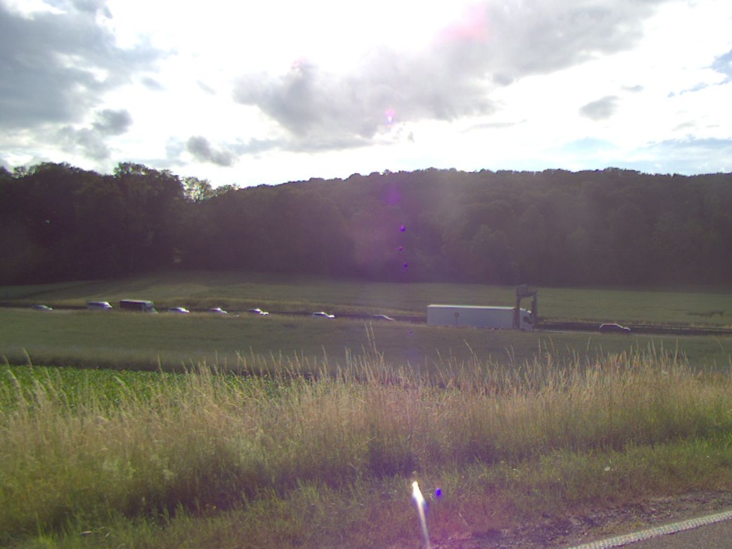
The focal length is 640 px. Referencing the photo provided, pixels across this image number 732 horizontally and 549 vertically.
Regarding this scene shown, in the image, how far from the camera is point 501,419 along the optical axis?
6536 mm

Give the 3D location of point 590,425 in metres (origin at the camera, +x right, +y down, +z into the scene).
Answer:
(2.53, 1.63, 7.00)

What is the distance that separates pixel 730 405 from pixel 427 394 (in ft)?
14.8

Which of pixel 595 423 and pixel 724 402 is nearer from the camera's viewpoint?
pixel 595 423

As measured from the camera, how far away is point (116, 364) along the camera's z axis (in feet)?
108

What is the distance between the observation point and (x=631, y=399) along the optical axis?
24.2 feet

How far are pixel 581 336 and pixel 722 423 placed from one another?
65.6 m

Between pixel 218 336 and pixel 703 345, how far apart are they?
165 ft

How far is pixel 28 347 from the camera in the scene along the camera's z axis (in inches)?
1412

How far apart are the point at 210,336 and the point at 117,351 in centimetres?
3524

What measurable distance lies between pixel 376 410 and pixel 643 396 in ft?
12.2

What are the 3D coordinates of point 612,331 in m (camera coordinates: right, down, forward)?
(29.80, 6.61, 75.11)

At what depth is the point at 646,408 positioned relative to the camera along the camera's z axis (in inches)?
291

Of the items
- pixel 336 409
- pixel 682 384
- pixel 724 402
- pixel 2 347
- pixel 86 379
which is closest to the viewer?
pixel 336 409

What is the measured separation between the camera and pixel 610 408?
7.04m

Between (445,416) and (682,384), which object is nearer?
(445,416)

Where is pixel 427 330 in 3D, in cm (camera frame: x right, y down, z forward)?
(757, 655, 7762)

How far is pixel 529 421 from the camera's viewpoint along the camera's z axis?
21.8 ft

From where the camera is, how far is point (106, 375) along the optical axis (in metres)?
27.6

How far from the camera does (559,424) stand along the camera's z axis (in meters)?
6.75

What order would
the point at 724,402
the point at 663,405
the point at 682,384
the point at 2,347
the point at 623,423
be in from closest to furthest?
the point at 623,423, the point at 663,405, the point at 724,402, the point at 682,384, the point at 2,347

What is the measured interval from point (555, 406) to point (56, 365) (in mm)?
30083
